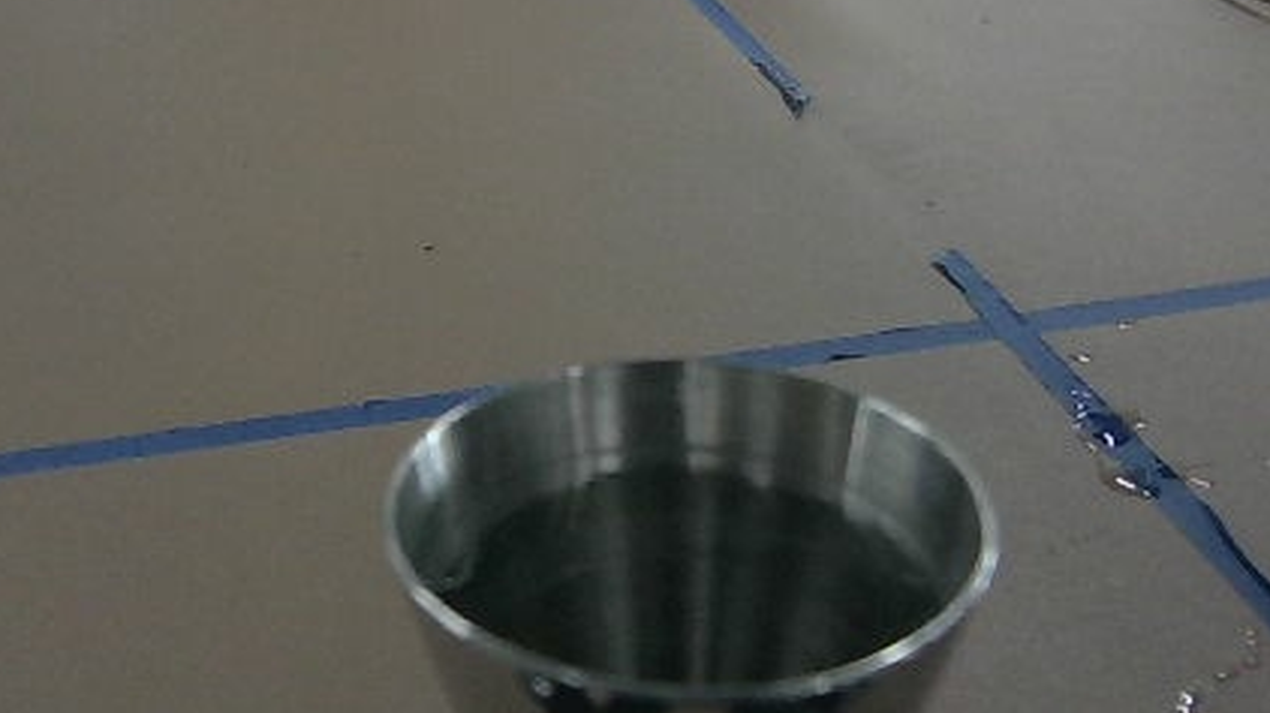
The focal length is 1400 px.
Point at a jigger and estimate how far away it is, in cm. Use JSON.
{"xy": [690, 582], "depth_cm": 12.8}
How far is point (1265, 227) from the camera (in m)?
0.414
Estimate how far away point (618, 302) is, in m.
0.388
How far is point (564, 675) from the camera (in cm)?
10.2
